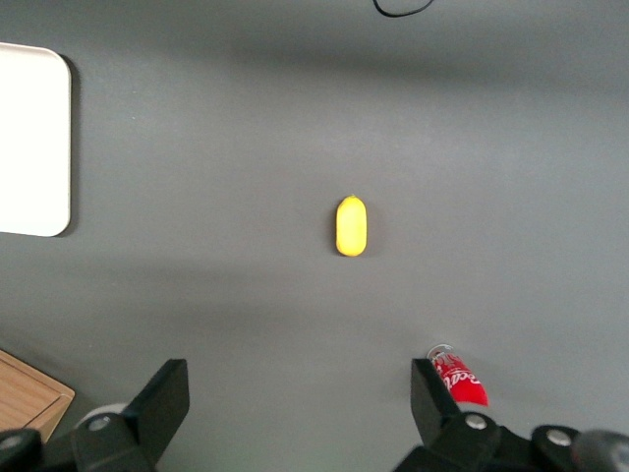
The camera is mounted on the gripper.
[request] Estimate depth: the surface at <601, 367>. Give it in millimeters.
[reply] 628 mm.
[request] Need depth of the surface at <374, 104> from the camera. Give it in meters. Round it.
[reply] 0.55 m.
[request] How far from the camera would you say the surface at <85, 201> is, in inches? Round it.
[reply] 22 in.
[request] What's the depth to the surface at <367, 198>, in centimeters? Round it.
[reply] 57 cm.
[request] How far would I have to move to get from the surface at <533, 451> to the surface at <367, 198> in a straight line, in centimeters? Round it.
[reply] 49 cm.
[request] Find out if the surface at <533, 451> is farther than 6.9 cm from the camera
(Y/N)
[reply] Y.
